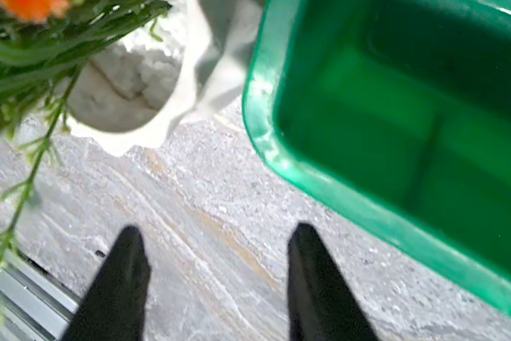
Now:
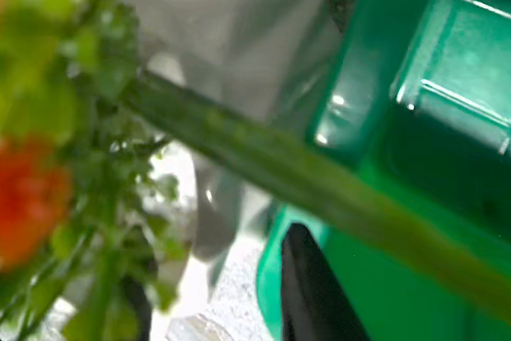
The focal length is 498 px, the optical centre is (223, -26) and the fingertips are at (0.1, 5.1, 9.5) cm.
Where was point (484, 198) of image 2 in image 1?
[446, 60]
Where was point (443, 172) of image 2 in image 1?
[416, 47]
